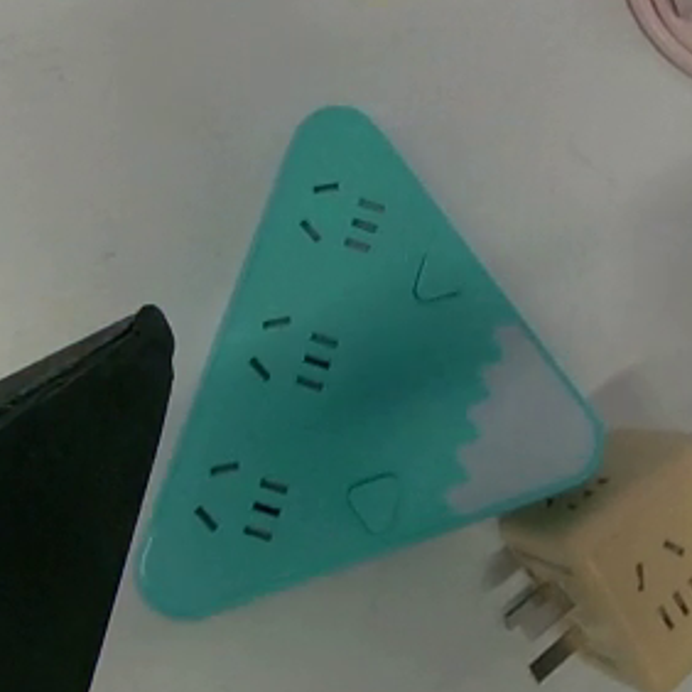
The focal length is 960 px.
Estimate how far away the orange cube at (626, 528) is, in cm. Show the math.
Actual size: about 8.0 cm
Edges: (619, 430), (639, 689)
Size in pixels = sqrt((639 - 619)^2 + (689 - 430)^2) = 260 px
Distance = focal length * actual size / size in pixels = 960 * 8.0 / 260 = 29.5 cm
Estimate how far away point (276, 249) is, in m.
0.274
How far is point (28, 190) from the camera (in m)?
0.279
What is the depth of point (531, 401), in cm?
27.9
